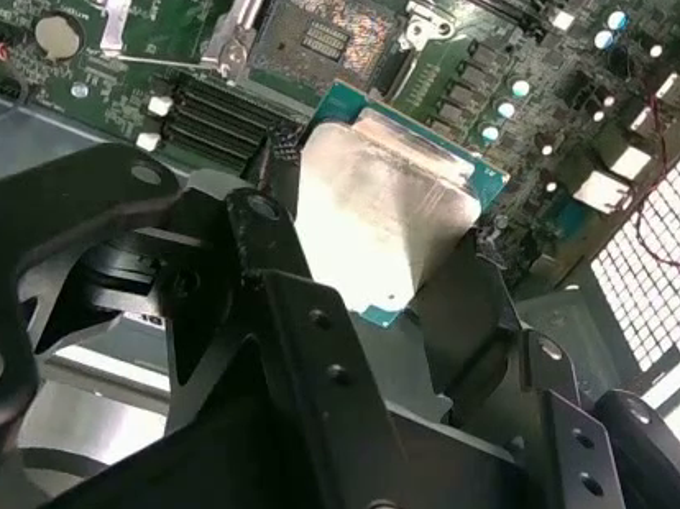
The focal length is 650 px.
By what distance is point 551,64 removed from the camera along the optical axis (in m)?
0.306

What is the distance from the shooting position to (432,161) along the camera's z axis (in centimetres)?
14.5

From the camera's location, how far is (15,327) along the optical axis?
2.64 inches

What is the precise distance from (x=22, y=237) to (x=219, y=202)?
0.039 m

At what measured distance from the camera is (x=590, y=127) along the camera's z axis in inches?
12.74

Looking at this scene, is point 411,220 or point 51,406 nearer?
point 411,220

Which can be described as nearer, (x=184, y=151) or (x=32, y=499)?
(x=32, y=499)

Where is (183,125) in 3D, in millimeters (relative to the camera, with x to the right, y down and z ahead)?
(-78, -64, 323)

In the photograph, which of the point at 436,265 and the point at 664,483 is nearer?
the point at 664,483

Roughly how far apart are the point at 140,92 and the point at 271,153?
0.209m

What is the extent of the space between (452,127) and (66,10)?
190mm

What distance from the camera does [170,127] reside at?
0.320m

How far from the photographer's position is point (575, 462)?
0.285 feet

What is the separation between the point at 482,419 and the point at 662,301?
0.200 meters

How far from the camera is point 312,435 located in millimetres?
69

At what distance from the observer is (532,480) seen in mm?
86

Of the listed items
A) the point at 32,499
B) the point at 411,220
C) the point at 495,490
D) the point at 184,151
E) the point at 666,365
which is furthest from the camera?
the point at 184,151

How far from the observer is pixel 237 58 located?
0.983 ft

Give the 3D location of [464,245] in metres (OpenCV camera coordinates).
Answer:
(0.028, -0.002, 0.148)

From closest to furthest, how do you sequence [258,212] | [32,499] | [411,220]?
[32,499] → [258,212] → [411,220]

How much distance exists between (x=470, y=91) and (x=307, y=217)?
192 millimetres

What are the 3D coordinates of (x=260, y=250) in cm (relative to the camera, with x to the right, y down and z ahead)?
(-1.2, -0.1, 10.0)

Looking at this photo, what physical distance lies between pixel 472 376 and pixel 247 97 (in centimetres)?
22.9
